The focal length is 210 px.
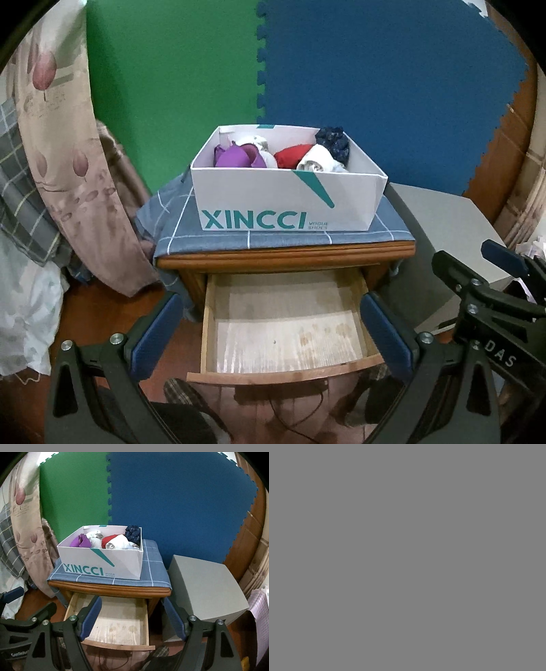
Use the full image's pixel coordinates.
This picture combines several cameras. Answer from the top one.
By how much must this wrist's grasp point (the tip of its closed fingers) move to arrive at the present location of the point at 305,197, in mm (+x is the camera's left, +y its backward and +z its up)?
(-49, -170, 84)

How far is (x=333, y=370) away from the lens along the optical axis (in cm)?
27.0

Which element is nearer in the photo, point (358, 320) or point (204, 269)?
point (204, 269)

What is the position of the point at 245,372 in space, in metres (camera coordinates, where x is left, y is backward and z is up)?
(0.056, -0.367, -0.292)

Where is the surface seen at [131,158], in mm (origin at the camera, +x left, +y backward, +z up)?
(534, -634, 279)

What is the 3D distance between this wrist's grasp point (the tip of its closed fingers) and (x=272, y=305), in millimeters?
384

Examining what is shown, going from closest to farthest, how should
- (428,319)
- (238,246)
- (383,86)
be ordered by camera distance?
(238,246) → (428,319) → (383,86)

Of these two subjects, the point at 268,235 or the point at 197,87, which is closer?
the point at 268,235

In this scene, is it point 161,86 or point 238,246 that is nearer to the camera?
point 238,246

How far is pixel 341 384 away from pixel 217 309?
0.484m

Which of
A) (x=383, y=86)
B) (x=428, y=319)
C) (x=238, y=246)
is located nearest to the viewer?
(x=238, y=246)

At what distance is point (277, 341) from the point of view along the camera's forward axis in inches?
16.65

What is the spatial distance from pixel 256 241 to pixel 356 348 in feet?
1.145

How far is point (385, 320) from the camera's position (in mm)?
91

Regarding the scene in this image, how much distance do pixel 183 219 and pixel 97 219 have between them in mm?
452

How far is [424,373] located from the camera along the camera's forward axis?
4.7cm

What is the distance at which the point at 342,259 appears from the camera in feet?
1.084

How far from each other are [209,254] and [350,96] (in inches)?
23.29

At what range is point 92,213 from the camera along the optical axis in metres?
0.503

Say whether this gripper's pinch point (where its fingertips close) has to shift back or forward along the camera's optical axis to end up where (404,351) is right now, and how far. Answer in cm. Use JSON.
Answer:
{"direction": "back", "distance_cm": 6.5}

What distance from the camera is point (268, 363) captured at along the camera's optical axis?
0.385m

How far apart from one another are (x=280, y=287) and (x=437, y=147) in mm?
788

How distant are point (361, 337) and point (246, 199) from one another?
1.341ft

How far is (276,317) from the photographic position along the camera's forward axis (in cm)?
46.6

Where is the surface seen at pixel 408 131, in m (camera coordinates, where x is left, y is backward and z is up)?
(-0.481, -0.563, 0.356)

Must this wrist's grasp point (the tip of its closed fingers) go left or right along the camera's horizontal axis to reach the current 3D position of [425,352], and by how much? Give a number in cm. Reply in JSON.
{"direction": "right", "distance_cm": 6.3}

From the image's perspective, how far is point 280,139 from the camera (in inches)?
17.90
